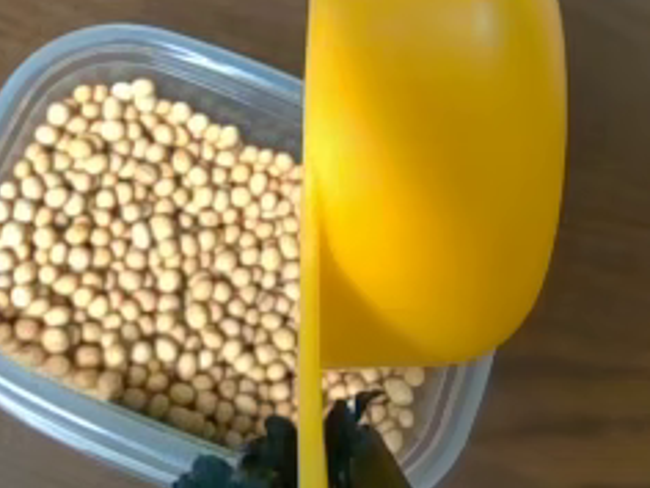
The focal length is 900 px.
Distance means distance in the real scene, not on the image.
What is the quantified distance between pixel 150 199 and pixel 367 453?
19.6cm

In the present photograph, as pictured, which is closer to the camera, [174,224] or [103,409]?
[103,409]

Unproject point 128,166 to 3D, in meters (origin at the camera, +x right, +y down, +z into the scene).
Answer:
(-0.061, -0.024, 0.271)

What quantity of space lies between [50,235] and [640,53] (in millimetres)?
270

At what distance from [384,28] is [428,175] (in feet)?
0.053

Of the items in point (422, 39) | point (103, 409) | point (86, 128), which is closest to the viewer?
point (422, 39)

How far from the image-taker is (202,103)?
11.02 inches

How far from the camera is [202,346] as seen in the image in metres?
0.266

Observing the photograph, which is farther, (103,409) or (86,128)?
(86,128)

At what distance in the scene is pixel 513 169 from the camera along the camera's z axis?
96mm

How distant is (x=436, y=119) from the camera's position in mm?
93

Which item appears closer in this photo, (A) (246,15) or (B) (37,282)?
(B) (37,282)

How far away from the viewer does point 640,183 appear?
376 millimetres

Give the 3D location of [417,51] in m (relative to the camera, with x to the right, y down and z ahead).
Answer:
(0.010, -0.020, 0.093)

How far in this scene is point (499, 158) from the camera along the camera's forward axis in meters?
0.095

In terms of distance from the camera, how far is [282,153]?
290 mm

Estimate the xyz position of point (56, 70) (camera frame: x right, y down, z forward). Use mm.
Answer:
(-79, -51, 257)

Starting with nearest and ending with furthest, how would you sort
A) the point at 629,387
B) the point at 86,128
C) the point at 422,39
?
the point at 422,39 → the point at 86,128 → the point at 629,387

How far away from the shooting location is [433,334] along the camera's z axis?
4.08 inches

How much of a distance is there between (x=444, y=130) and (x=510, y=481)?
262mm

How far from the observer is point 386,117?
9.2cm

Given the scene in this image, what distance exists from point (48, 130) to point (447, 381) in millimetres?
139

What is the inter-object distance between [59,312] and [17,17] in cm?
13.8
